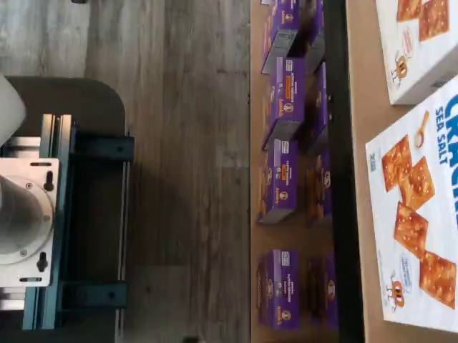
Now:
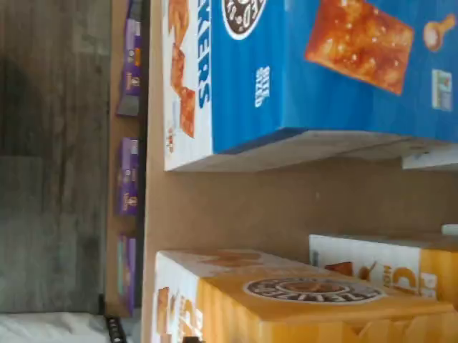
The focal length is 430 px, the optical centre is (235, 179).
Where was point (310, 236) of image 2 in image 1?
out of view
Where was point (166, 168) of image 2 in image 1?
[386, 318]
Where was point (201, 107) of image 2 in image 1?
out of view
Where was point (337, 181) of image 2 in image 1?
out of view
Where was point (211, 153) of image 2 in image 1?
out of view
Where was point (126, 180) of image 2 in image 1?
[278, 292]
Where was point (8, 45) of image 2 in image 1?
[163, 165]
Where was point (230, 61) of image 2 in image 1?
out of view
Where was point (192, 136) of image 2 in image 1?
[451, 305]
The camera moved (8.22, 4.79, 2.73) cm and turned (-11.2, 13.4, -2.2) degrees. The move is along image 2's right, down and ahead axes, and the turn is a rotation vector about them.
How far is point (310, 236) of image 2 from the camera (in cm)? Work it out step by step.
Same point in image 1: out of view, so can't triangulate
Depth ≈ 36.6 cm
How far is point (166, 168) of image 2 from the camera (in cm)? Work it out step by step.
Same point in image 1: (386, 318)
Lens distortion: small
Without the rotation = (386, 318) rotated by (11.2, -13.4, 2.2) degrees = (272, 228)
Parallax in x = 272 - 166 = 106 px
Pixels from centre = 272 - 235 = 37 px
Depth = (focal length × move right - pixels from centre × move ahead) / parallax = (430 × 8.22 - 37 × 2.73) / 106 = (3534.6 - 101.01) / 106 = 3433.59 / 106 = 32.4 cm
